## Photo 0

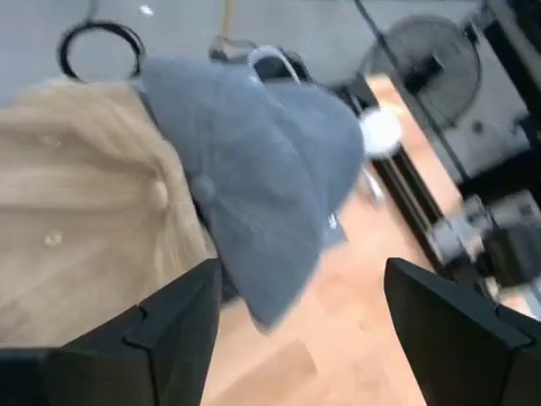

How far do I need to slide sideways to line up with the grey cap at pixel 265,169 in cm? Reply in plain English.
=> The horizontal offset in the image from the tool tip to the grey cap at pixel 265,169 is 1.2 cm left.
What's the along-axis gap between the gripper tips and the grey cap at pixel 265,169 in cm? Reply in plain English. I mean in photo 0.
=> The gripper's remaining advance to be level with the grey cap at pixel 265,169 is 12.4 cm.
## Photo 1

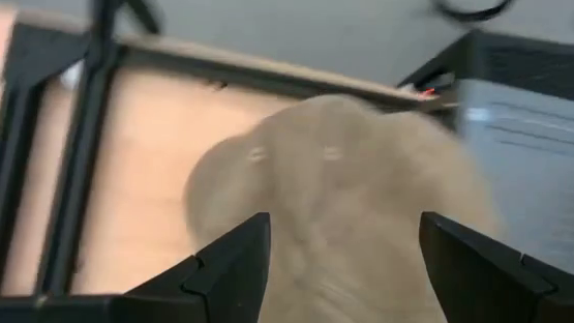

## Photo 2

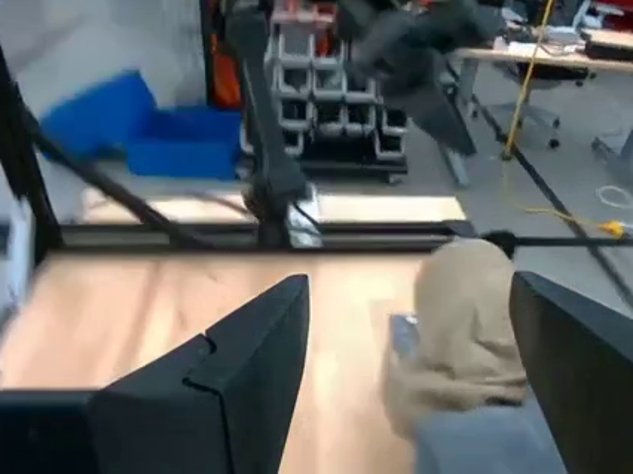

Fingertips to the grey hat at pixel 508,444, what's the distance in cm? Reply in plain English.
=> Distance from the fingertips to the grey hat at pixel 508,444: 29.3 cm.
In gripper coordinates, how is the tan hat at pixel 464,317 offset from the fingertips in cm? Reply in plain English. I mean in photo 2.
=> To land the fingertips on the tan hat at pixel 464,317, translate the gripper 8.7 cm right, 20.6 cm down and 30.3 cm forward.
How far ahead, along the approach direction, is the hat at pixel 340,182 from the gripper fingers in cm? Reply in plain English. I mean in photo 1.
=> Measured along the approach axis, the fingertips are short of the hat at pixel 340,182 by 9.5 cm.
